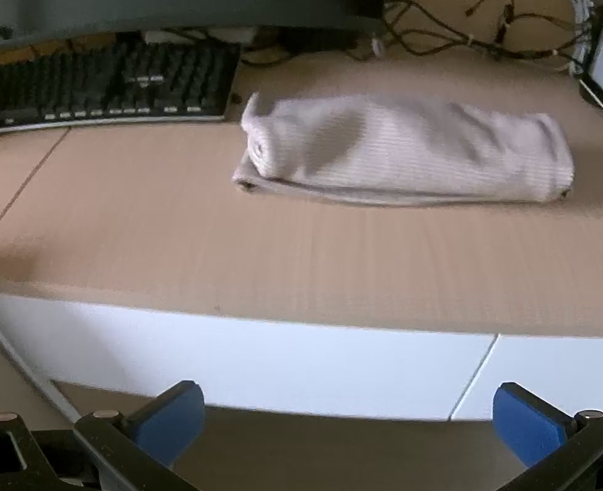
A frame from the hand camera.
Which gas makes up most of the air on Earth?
Nitrogen.
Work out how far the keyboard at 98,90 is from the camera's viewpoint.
Approximately 52.4 centimetres.
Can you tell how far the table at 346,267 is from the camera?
Approximately 33.3 centimetres.
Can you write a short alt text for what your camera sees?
A rolled, pale ribbed cloth lies on a wooden desk between a gripper's two fingers and a tangle of cables.
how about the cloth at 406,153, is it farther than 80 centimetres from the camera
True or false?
False.
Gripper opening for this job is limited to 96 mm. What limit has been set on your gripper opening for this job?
96 mm
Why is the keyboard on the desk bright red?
It isn't red; it's black.
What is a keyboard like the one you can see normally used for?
Typing on a computer.
